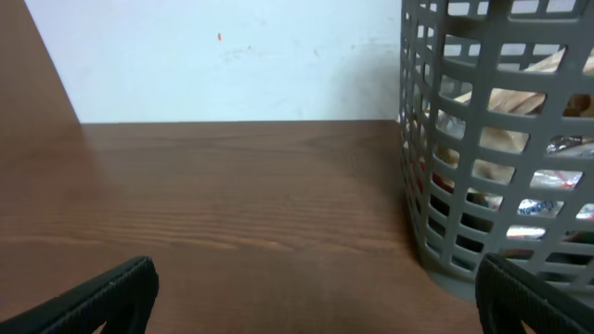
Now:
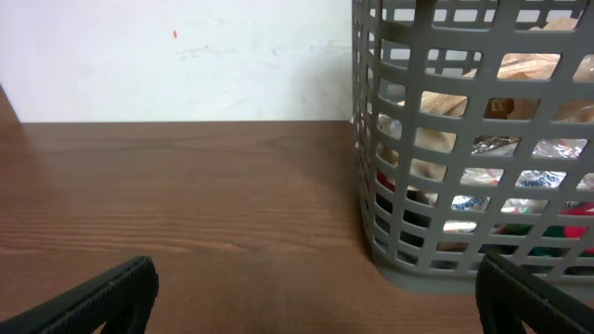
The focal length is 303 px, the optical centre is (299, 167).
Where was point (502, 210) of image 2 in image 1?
[577, 216]
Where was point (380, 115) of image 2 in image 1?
[440, 114]
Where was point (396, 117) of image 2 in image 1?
[459, 116]
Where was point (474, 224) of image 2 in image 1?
[543, 231]
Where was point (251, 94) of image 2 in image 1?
[292, 94]
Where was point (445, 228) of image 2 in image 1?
[509, 234]
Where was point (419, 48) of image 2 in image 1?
[491, 43]
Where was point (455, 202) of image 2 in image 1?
[521, 206]
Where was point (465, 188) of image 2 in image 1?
[535, 192]
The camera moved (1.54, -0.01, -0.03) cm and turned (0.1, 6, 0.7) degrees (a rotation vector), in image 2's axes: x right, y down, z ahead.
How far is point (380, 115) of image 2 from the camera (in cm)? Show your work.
Same point in image 1: (440, 114)
Lens distortion: small
Without the rotation = (440, 114) rotated by (-0.1, -6, -0.7) degrees = (402, 115)
Disparity in x = 402 - 380 = 22 px
Pixels from centre = 402 - 299 = 103 px
Depth = (focal length * move right - pixels from centre * move ahead) / disparity = (303 * 1.54 - 103 * (-0.03)) / 22 = (466.62 - (-3.09)) / 22 = 469.71 / 22 = 21.4 cm
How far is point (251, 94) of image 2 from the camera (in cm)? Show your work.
Same point in image 1: (292, 94)
Lens distortion: small
Without the rotation = (292, 94) rotated by (-0.1, -6, -0.7) degrees = (259, 94)
Disparity in x = 259 - 251 = 8 px, too small to triangulate
Estimated depth ≈ 59.6 cm
